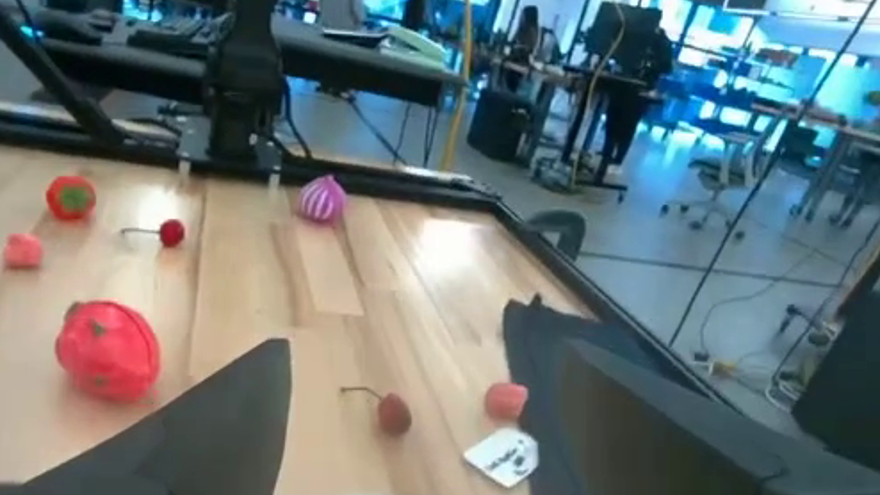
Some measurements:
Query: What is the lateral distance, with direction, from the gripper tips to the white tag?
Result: 2.6 inches right
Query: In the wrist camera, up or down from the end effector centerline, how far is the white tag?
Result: 7.2 inches down
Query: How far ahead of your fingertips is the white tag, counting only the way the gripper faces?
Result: 7.6 inches
